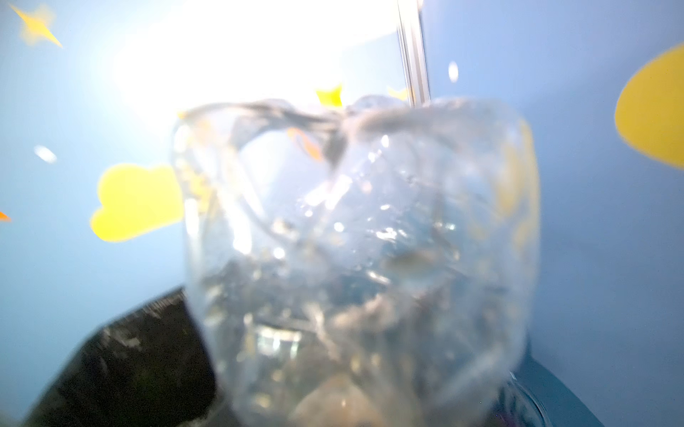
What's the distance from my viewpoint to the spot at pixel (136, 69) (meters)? Approx. 0.41 m
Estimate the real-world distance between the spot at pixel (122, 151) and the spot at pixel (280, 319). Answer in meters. Approx. 0.48 m
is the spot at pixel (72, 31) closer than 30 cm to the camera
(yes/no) No
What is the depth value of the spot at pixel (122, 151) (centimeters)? Approx. 44 cm
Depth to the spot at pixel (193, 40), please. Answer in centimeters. Approx. 41 cm
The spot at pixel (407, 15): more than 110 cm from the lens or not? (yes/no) No
